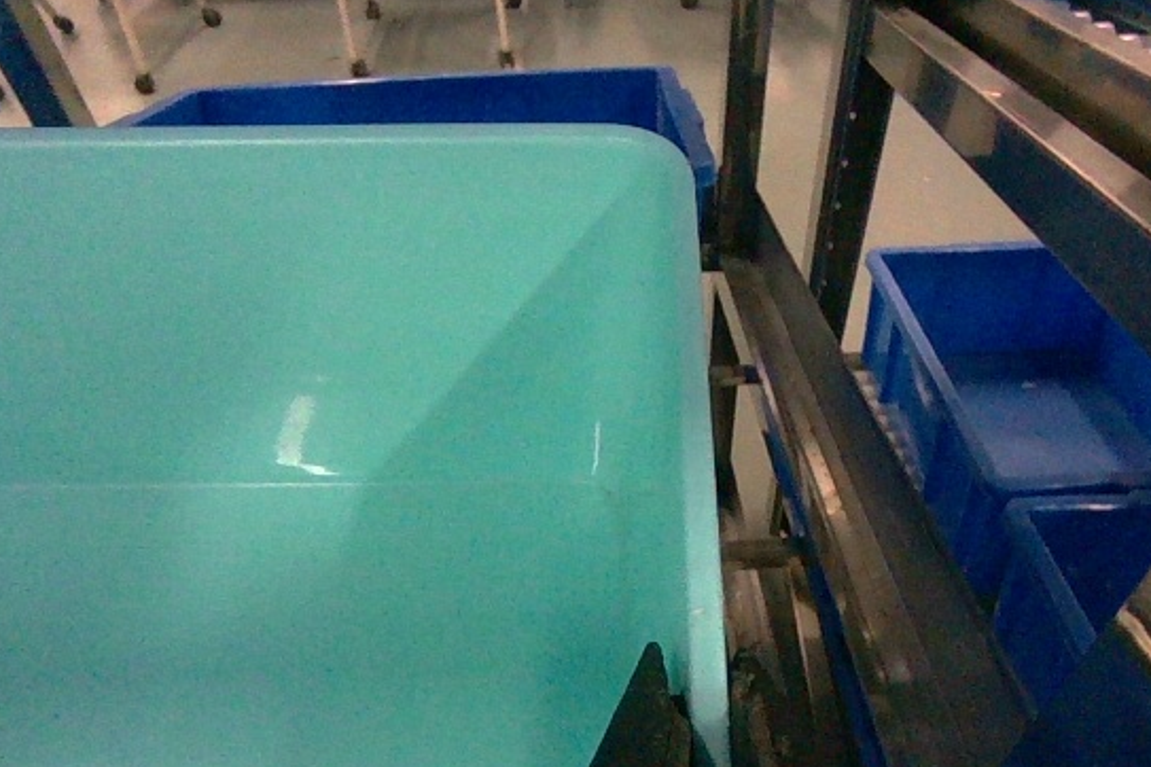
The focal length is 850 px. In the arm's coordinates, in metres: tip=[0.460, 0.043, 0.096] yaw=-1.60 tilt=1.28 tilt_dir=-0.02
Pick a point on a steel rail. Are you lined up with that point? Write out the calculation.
Steel rail: pixel (880, 522)
Going straight down, the gripper lands at: (699, 661)
Error right in the picture ~ 0.117 m
Error up in the picture ~ 0.252 m
Picture right, in the arm's axes = (cos(yaw), sin(yaw)) = (cos(-1.60), sin(-1.60)) = (-0.029, -1.000)
Picture up, in the arm's axes = (-sin(yaw), cos(yaw)) = (1.000, -0.029)
Move = error right * picture right + error up * picture up = 0.117 * (-0.029, -1.000) + 0.252 * (1.000, -0.029) = (0.249, -0.124) m
Goal = tip + move = (0.460, 0.043) + (0.249, -0.124) = (0.709, -0.081) m
Distance to move = sqrt(0.249**2 + (-0.124)**2) = 0.278 m
Lined up (within 0.02 m)? 0.278 >= 0.02, so no
